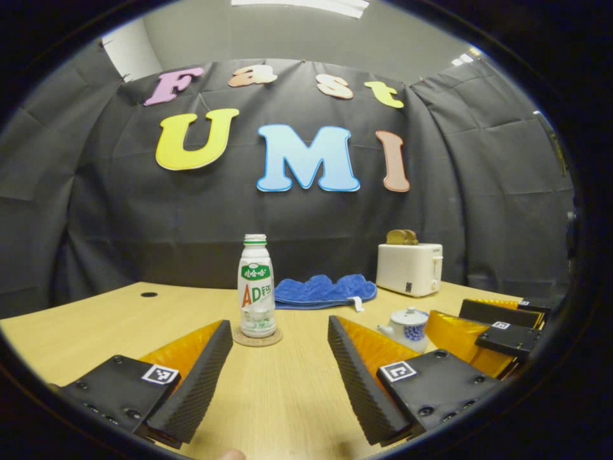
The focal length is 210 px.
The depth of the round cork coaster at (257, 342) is twenty-eight centimetres.
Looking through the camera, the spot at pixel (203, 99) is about sixty-two centimetres away.
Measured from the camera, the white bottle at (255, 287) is thirty centimetres away.
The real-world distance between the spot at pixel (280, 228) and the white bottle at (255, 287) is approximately thirty-six centimetres.
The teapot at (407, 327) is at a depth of twenty-one centimetres.
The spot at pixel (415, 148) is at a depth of seventy-seven centimetres.
